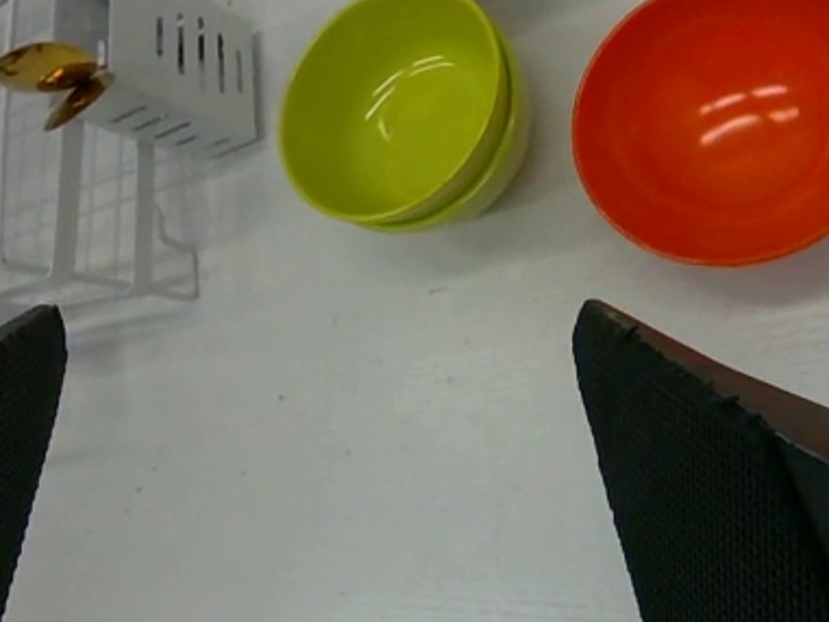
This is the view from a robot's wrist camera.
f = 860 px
- the orange bowl at x=738, y=114 horizontal offset from tool tip: right 0.166 metres
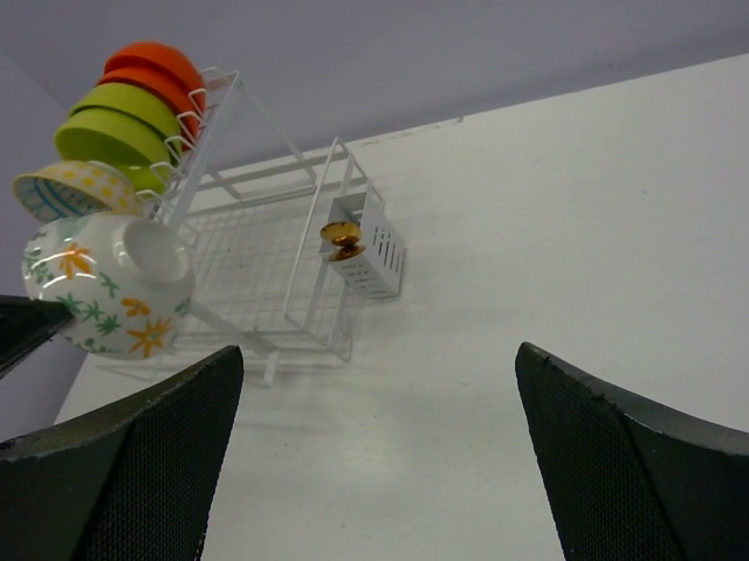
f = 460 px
- the sun-patterned bowl at x=118, y=269 horizontal offset from tool tip: left 0.171 metres
